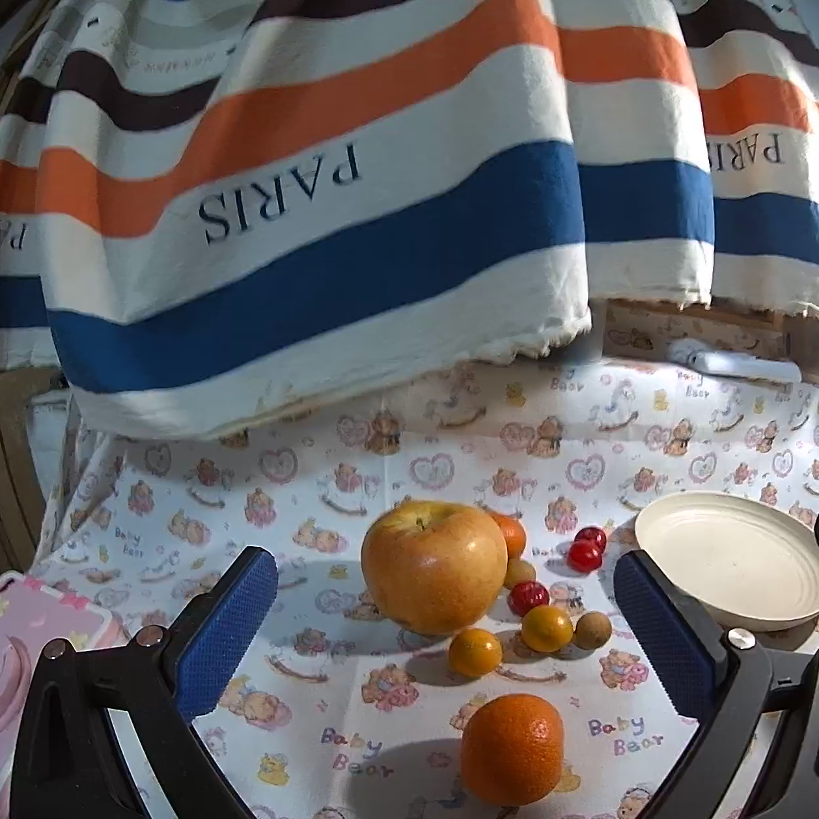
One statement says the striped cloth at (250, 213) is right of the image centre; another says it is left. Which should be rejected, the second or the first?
the first
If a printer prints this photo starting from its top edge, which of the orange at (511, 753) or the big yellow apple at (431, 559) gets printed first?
the big yellow apple
